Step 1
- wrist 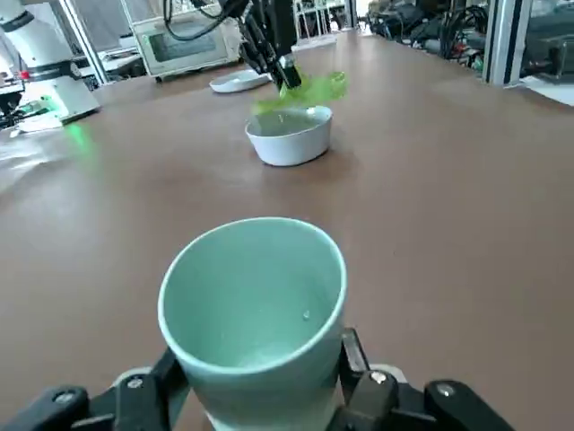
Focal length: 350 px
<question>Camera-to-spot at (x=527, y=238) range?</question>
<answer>26.7 cm</answer>
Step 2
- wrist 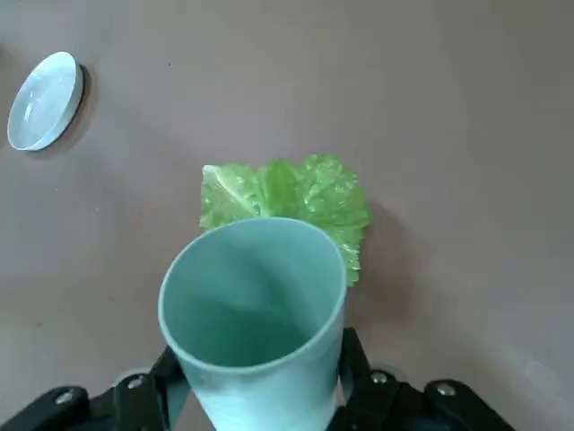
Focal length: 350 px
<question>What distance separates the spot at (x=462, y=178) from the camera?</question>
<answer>27.8 cm</answer>
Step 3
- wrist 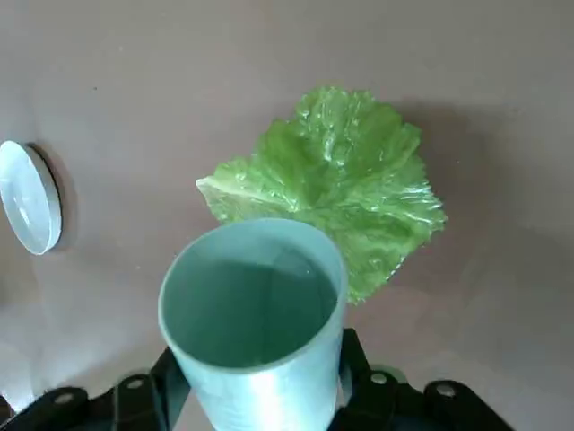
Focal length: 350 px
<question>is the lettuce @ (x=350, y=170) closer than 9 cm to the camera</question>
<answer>No</answer>
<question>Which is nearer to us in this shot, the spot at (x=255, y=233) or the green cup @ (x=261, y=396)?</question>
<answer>The green cup @ (x=261, y=396)</answer>
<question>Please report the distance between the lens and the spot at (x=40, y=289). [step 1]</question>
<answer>33.2 cm</answer>
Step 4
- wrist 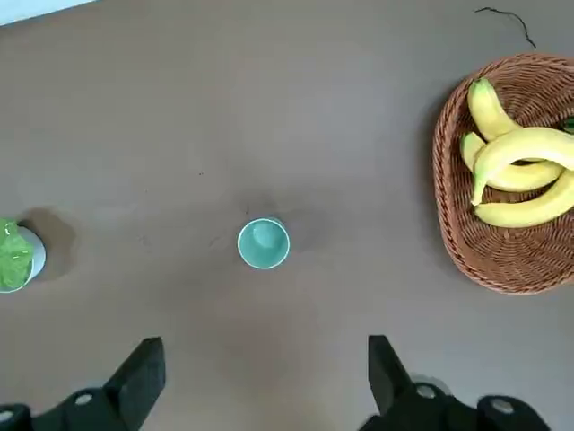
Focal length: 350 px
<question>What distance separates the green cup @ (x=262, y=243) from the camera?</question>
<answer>59.4 cm</answer>
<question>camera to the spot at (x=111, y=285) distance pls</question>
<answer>63.1 cm</answer>
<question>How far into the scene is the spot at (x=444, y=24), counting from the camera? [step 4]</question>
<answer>52.9 cm</answer>
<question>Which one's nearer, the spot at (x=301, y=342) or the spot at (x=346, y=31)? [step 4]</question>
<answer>The spot at (x=346, y=31)</answer>
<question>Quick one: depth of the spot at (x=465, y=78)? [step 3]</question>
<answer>20.4 cm</answer>
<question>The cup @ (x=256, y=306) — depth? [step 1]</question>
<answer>16.3 cm</answer>
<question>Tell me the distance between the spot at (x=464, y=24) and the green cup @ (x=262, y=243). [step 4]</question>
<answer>46.7 cm</answer>
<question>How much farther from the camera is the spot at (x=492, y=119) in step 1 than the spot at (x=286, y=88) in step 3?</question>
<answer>18.9 cm</answer>
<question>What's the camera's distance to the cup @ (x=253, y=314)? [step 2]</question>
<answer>17.1 cm</answer>
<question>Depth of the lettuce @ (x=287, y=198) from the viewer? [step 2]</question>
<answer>27.8 cm</answer>
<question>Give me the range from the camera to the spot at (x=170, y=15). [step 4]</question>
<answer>55.0 cm</answer>
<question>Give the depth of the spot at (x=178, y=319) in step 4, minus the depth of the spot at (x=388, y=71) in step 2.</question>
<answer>30.3 cm</answer>
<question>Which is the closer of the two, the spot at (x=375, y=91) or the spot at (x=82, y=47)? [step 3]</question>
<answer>The spot at (x=375, y=91)</answer>
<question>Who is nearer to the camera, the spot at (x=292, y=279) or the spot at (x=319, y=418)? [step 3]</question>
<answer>The spot at (x=319, y=418)</answer>
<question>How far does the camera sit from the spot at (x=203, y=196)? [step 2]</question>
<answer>31.6 cm</answer>
